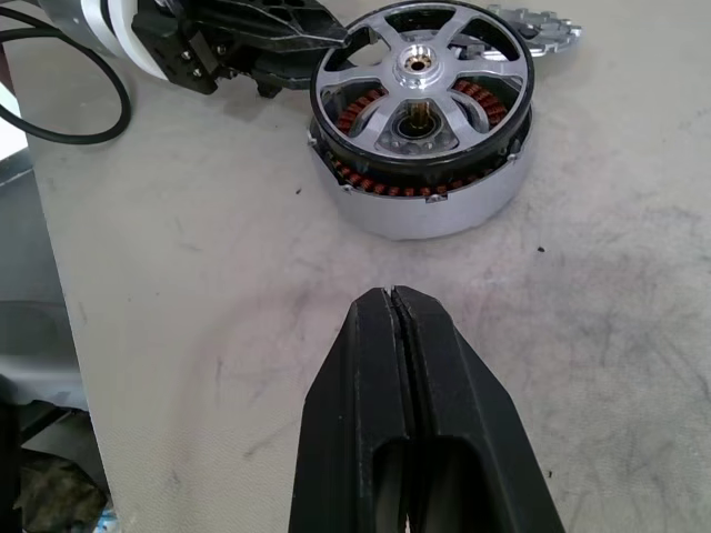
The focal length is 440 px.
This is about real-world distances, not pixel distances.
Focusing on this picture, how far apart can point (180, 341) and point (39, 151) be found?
0.176m

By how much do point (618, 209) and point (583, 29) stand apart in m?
0.108

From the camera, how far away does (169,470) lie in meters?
0.150

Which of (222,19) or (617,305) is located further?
(222,19)

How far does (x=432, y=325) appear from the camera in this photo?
0.076 meters

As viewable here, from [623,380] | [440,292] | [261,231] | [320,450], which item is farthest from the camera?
[261,231]

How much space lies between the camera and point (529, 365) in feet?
0.466

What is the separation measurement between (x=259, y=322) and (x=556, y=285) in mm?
111

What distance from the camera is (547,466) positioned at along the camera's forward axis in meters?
0.127

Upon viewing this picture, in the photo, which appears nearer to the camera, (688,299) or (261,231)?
(688,299)

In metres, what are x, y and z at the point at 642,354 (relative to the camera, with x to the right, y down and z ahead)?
(0.093, 0.028, 0.137)

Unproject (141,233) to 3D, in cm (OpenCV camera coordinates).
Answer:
(-10.0, -1.6, 20.8)

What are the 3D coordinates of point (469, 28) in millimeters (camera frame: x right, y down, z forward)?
(51, -103, 185)

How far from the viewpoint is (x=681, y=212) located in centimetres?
15.8

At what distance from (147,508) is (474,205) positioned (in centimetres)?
15.6

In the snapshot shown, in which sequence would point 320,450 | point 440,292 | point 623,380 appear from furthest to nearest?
1. point 440,292
2. point 623,380
3. point 320,450

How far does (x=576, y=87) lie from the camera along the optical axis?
0.641 feet

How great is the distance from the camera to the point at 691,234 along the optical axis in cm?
15.3

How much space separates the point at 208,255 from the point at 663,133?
0.199 meters

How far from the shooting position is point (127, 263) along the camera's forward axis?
0.658ft

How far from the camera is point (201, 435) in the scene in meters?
0.153

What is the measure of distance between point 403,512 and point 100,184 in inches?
9.23

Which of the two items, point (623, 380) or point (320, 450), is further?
point (623, 380)
